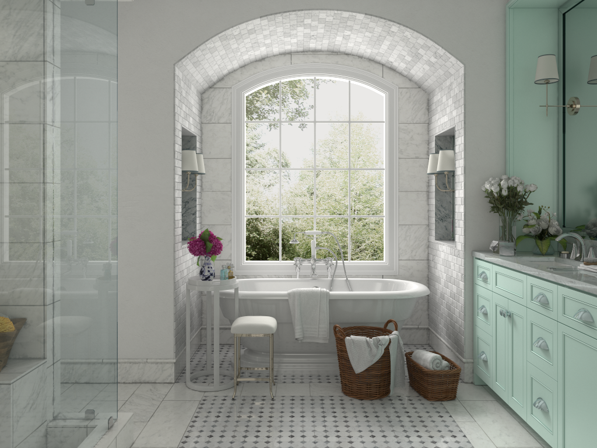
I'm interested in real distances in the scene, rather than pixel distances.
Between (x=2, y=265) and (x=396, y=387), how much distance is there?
3341 millimetres

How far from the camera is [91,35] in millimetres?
2851

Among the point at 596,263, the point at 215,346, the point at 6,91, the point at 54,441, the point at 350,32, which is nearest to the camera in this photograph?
the point at 6,91

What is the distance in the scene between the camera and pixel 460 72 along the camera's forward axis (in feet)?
14.9

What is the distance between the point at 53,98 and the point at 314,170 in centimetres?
355

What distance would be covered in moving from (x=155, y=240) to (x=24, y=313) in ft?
7.58

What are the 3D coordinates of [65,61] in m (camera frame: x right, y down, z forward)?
(-1.14, -0.69, 2.53)

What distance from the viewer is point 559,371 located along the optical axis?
297cm

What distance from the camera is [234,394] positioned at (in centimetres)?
410

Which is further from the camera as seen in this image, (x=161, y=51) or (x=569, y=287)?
(x=161, y=51)

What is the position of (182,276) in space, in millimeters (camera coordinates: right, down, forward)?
(-1063, 676, 4722)

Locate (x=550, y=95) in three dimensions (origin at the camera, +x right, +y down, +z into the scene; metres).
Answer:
(2.14, -0.91, 4.40)

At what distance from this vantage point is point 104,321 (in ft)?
9.98

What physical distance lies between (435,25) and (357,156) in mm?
6331

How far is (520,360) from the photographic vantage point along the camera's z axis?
3515 mm

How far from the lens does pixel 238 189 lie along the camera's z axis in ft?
18.6

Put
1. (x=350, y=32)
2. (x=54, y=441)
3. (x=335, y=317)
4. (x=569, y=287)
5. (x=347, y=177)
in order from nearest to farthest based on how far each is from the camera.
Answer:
1. (x=54, y=441)
2. (x=569, y=287)
3. (x=335, y=317)
4. (x=350, y=32)
5. (x=347, y=177)

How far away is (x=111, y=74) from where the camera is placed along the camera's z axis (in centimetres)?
315

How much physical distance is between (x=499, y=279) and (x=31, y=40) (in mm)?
3381

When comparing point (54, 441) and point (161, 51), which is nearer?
point (54, 441)

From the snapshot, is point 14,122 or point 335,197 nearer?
point 14,122

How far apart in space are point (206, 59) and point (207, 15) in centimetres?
48

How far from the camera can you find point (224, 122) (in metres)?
5.66
